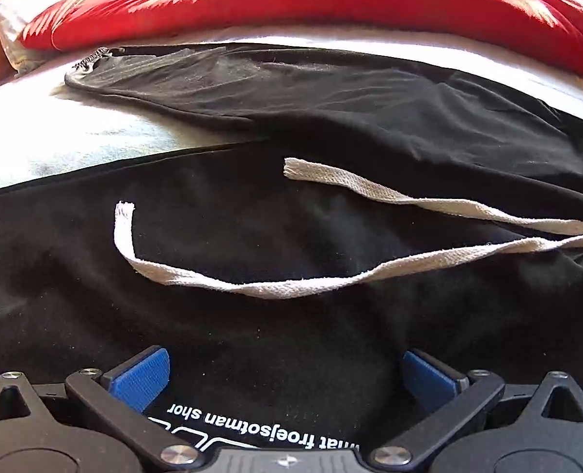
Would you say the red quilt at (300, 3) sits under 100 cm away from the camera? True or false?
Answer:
true
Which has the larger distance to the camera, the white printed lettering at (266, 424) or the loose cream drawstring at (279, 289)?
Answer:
Seen from the camera, of the white printed lettering at (266, 424) and the loose cream drawstring at (279, 289) the further one is the loose cream drawstring.
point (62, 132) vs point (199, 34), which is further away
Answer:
Of point (62, 132) and point (199, 34), the one farther from the camera is point (199, 34).
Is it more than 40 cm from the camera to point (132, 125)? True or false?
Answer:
false
